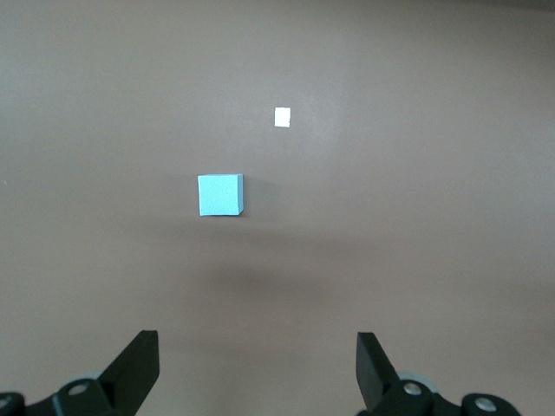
Q1. How much do the fingers need to go left or right to get in line with the light blue block seen at [220, 191]?
A) right by 8 centimeters B) left by 8 centimeters
A1. B) left by 8 centimeters

Q2. Quick check: fingertips to the light blue block seen at [220, 191], along the approach axis, how far?
A) 16 centimeters B) 35 centimeters
A2. B) 35 centimeters

Q3. Self-check: in my camera frame, up or down to aim at the light blue block seen at [220, 191]?
A) down B) up
A3. B) up

